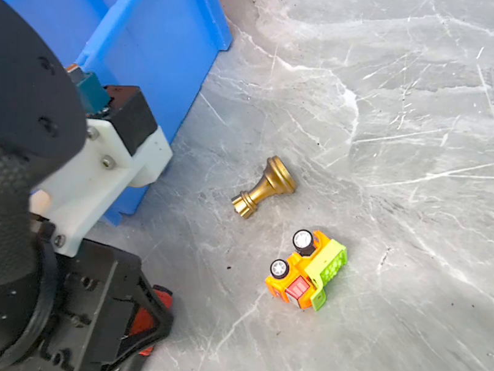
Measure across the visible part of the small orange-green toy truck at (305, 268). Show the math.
Actual span ≈ 4.5 cm
Endpoints: (288, 302), (324, 234)
Span in pixels = √((324 − 288)² + (302 − 234)²) = 77 px
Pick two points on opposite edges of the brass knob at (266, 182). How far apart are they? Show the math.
Actual span ≈ 4.6 cm
Endpoints: (233, 202), (288, 171)
Span in pixels = √((288 − 233)² + (202 − 171)²) = 63 px
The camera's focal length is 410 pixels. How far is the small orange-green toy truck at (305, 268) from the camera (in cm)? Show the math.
Distance = focal length × actual span / span in pixels = 410 × 4.5 / 77 = 24.0 cm
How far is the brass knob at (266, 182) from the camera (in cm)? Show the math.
Distance = focal length × actual span / span in pixels = 410 × 4.6 / 63 = 29.9 cm
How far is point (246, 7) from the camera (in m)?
0.437
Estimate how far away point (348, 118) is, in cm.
33.2
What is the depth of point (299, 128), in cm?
34.1
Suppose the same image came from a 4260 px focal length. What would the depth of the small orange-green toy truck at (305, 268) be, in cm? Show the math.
Distance = focal length × actual span / span in pixels = 4260 × 4.5 / 77 = 249.0 cm
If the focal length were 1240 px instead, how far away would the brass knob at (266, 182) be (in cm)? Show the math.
Distance = focal length × actual span / span in pixels = 1240 × 4.6 / 63 = 90.5 cm
